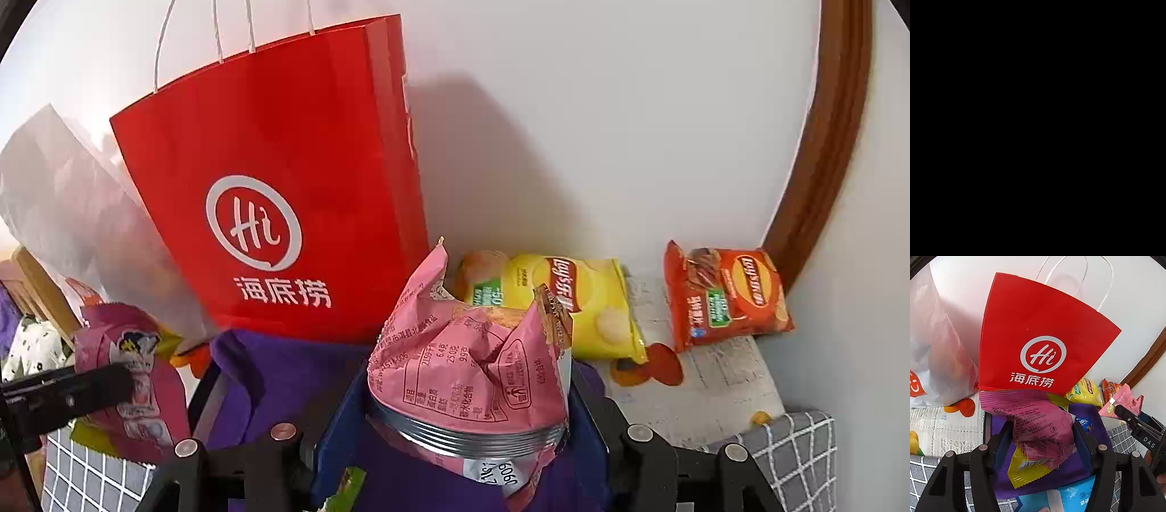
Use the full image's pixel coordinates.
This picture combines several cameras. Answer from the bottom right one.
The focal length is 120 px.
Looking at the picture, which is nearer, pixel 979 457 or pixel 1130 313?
pixel 979 457

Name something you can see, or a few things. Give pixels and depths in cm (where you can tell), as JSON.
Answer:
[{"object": "magenta-and-yellow snack packet", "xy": [1038, 423], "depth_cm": 9.2}, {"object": "white Miniso bag", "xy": [920, 354]}, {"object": "light blue packet", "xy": [1074, 496]}, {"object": "fruit-print tablecloth", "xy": [936, 429]}, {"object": "red Haidilao paper bag", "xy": [1037, 335], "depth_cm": 18.0}, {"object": "purple cloth", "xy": [1064, 472], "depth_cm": 21.9}]

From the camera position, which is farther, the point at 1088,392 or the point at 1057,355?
the point at 1088,392

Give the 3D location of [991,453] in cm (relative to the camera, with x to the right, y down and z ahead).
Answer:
(-3.1, 4.4, 6.5)

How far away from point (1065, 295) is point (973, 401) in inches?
11.44

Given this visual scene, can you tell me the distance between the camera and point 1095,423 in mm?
341

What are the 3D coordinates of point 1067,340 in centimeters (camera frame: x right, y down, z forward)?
(4.9, -7.5, 19.2)

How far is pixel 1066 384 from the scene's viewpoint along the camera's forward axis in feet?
0.936

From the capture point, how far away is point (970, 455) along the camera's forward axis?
59mm

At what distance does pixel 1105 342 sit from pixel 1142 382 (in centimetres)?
53.1

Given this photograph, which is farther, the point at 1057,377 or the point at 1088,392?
the point at 1088,392

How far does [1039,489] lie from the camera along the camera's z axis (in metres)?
0.156

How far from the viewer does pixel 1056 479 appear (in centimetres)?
20.0

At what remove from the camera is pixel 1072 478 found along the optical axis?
19.3cm

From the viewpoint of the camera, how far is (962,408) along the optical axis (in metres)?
0.242

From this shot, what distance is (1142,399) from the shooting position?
0.571 feet

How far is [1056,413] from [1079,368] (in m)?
0.174

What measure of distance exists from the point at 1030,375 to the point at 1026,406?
6.03 inches
